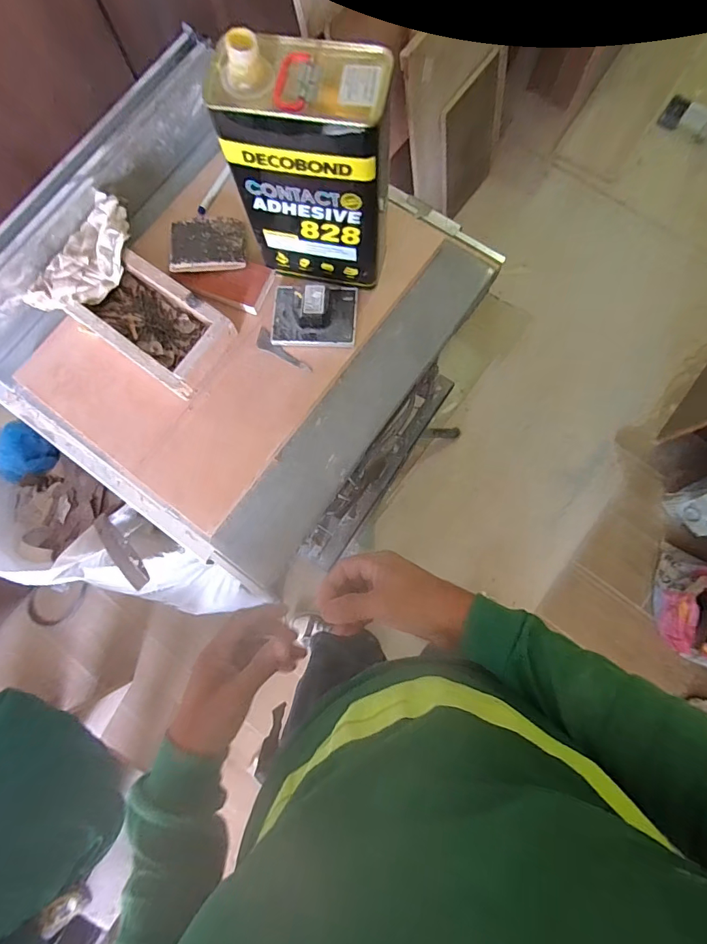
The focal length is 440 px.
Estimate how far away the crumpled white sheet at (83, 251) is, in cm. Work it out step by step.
Opposite edges: (119, 200), (43, 311)
True size ≈ 18.7 cm
Size in pixels = √((119 − 43)² + (311 − 200)²) = 135 px
Distance = focal length × true size ÷ size in pixels = 440 × 18.7 ÷ 135 = 60.9 cm
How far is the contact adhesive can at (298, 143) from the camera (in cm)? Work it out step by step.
Opposite edges: (297, 37), (297, 276)
True size ≈ 27.8 cm
Size in pixels = 276 − 37 = 239 px
Distance = focal length × true size ÷ size in pixels = 440 × 27.8 ÷ 239 = 51.2 cm
